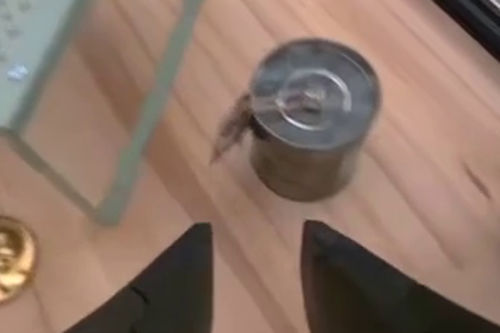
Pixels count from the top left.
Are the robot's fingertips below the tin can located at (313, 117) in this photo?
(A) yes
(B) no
(A)
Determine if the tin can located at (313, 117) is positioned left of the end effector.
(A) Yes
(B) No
(B)
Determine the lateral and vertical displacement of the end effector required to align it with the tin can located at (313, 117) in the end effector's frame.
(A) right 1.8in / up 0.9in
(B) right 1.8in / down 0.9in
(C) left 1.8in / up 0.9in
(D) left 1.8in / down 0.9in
(B)
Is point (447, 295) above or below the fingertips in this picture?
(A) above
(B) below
(B)
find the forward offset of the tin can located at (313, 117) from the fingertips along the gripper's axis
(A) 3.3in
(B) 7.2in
(B)
